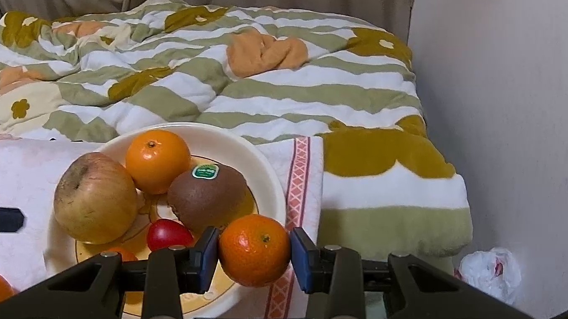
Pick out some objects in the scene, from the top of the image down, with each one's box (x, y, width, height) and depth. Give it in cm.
1. brown kiwi: [167, 164, 81, 69]; 22.4 cm
2. white plastic bag: [455, 247, 66, 57]; 41.9 cm

